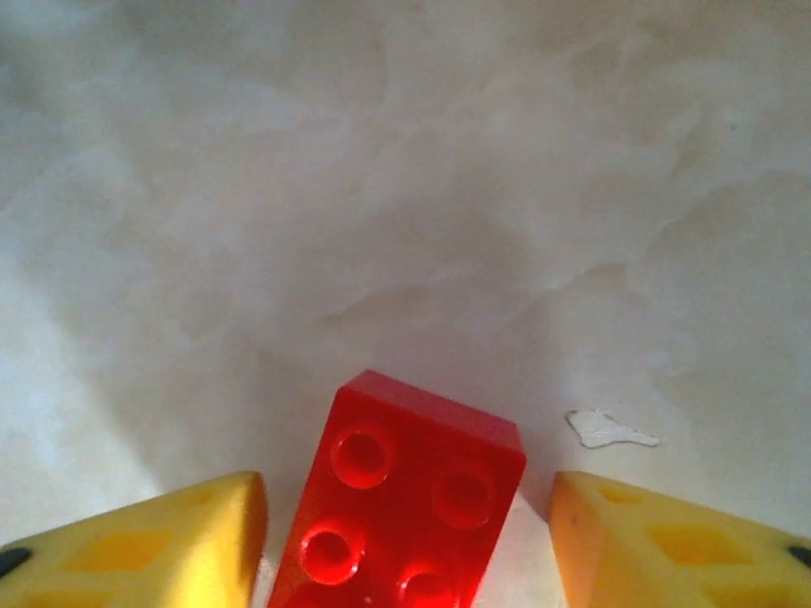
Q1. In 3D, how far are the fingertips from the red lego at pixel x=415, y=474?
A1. 18 millimetres

